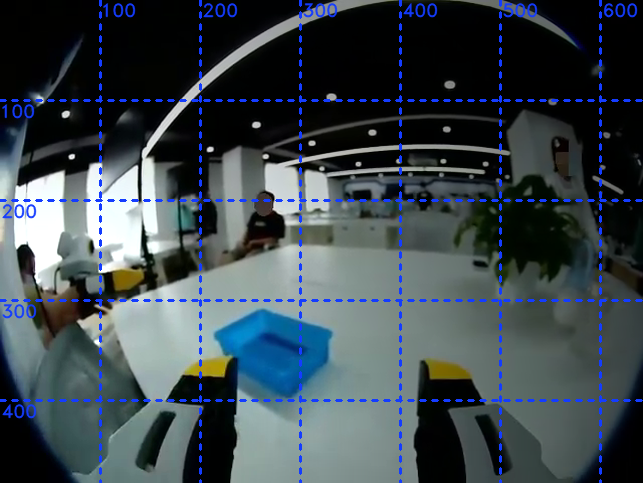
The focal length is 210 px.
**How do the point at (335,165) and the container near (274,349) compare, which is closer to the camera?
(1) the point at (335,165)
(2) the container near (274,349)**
2

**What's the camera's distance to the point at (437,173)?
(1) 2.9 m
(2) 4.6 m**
2

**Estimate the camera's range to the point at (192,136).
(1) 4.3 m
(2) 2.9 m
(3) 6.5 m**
2

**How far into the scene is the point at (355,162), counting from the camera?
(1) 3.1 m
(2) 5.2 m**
2

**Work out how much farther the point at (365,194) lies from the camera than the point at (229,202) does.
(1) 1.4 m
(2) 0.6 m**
1

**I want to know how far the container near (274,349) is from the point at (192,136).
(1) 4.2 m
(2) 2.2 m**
1

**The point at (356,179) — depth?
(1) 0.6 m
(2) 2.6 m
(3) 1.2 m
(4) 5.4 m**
4

